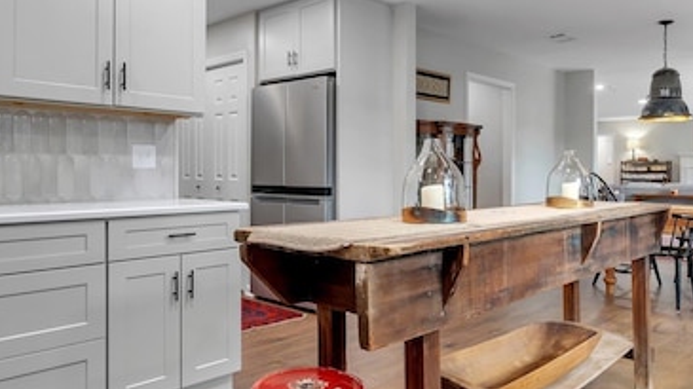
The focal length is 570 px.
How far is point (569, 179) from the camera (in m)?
2.57
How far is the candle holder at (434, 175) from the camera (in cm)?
180.5
